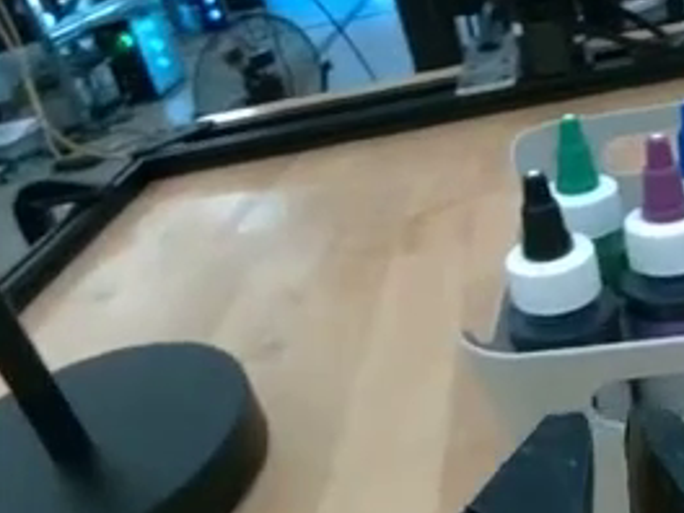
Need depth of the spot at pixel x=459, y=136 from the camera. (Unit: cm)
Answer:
around 66 centimeters
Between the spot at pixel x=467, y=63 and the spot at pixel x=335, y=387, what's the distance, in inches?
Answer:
around 17 inches
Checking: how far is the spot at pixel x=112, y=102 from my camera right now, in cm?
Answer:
around 476 centimeters
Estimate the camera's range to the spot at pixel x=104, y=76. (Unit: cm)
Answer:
around 476 centimeters
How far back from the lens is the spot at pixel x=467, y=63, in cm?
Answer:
around 75 centimeters
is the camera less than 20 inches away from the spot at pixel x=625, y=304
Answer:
yes
